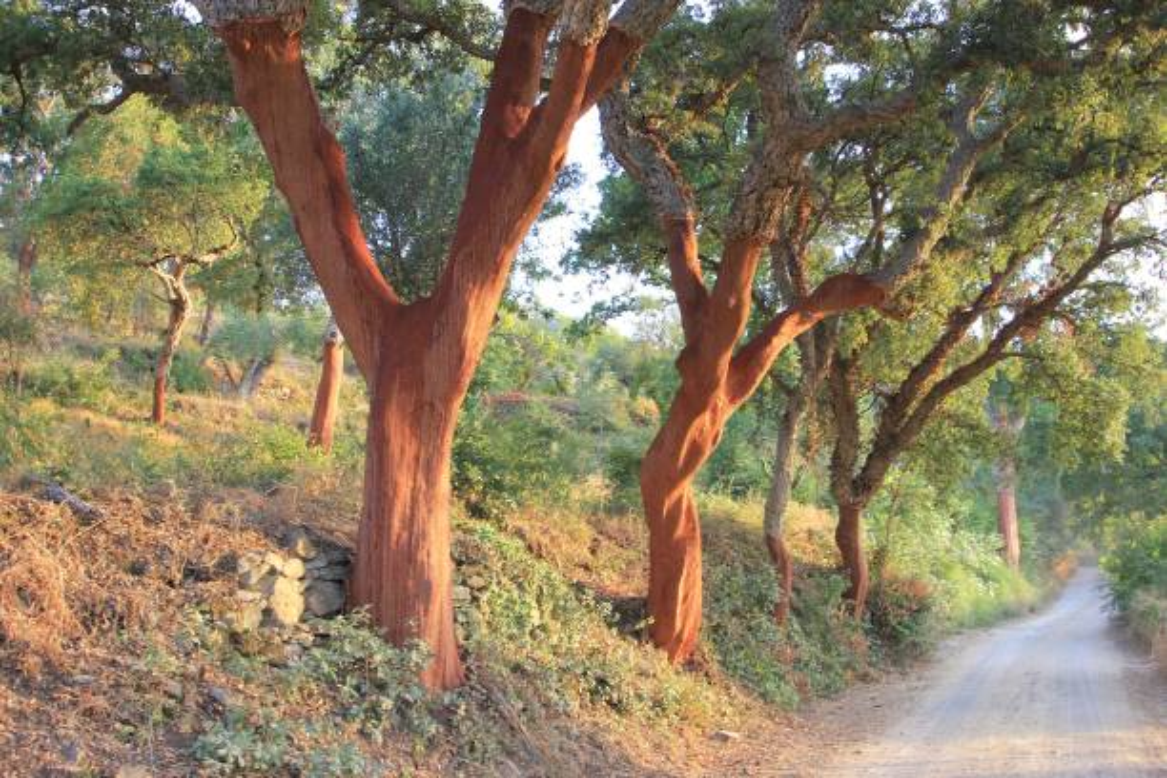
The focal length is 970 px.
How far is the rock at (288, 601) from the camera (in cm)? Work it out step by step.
Edge pixels: (285, 576), (286, 627)
Physical span ≈ 36.6 cm
Apparent span = √((286 - 285)² + (627 - 576)²) = 51 px
Depth = focal length · physical span / apparent span = 970 · 36.6 / 51 = 696.1 cm
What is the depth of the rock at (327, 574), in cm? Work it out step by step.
Edge pixels: (306, 571), (349, 573)
Physical span ≈ 34.3 cm
Apparent span = √((349 - 306)² + (573 - 571)²) = 43 px
Depth = focal length · physical span / apparent span = 970 · 34.3 / 43 = 773.7 cm
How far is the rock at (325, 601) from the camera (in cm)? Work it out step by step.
Edge pixels: (304, 598), (345, 598)
Physical span ≈ 31.3 cm
Apparent span = 345 - 304 = 41 px
Depth = focal length · physical span / apparent span = 970 · 31.3 / 41 = 740.5 cm
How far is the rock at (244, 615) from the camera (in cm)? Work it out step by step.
Edge pixels: (224, 615), (263, 615)
Physical span ≈ 26.1 cm
Apparent span = 263 - 224 = 39 px
Depth = focal length · physical span / apparent span = 970 · 26.1 / 39 = 649.2 cm
